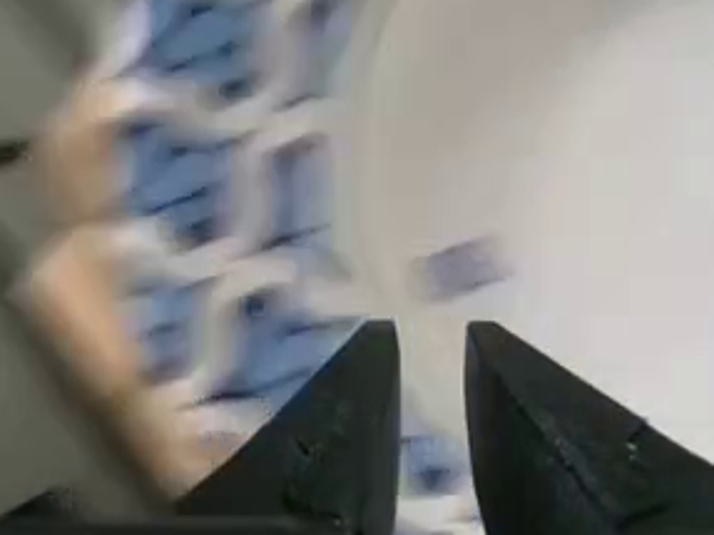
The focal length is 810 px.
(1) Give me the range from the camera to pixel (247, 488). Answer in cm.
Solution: 6.4 centimetres
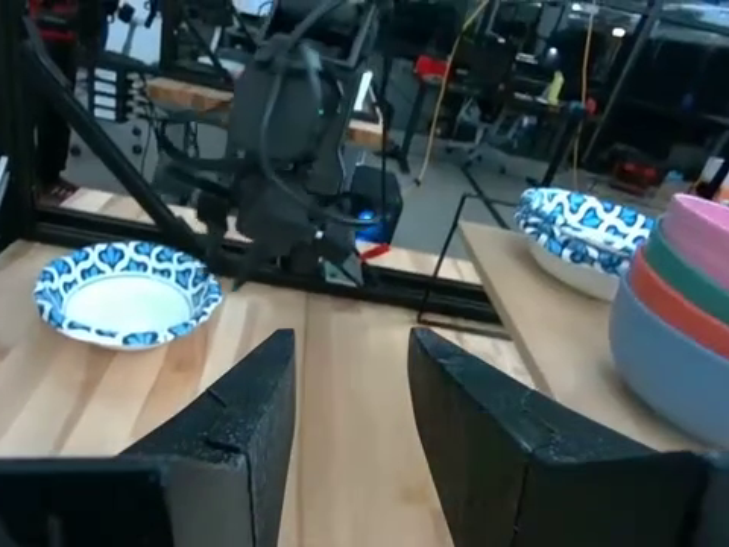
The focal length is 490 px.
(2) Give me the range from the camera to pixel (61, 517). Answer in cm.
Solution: 3.3 centimetres
